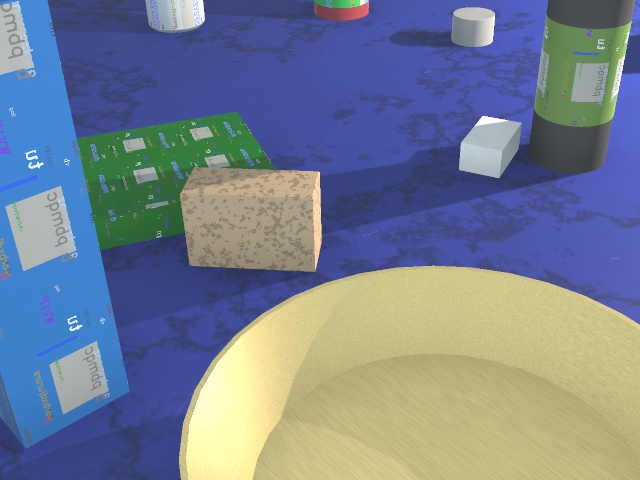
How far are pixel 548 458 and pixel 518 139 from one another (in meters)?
0.332

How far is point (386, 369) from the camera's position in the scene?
438 mm

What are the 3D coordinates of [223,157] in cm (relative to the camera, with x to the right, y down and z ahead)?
(-7.3, -6.3, 61.0)

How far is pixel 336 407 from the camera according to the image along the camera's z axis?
0.415 meters

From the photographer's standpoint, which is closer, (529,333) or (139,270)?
(529,333)

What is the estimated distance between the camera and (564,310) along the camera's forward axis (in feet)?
1.393

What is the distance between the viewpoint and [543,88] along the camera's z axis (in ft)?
1.997

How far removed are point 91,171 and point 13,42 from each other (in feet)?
0.939

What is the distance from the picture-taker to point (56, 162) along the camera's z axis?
1.144 feet

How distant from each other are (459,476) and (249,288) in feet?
0.628

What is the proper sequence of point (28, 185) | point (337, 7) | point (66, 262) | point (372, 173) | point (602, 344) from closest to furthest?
point (28, 185) < point (66, 262) < point (602, 344) < point (372, 173) < point (337, 7)

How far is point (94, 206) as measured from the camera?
0.553 m

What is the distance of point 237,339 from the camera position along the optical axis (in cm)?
39.9

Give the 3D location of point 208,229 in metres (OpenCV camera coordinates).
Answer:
(-0.071, -0.007, 0.514)

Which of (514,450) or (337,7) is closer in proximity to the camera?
(514,450)

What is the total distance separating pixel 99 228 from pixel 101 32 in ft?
1.544

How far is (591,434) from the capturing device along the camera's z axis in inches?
15.57

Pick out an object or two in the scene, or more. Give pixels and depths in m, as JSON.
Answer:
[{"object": "box", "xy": [252, 218], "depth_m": 0.505}]
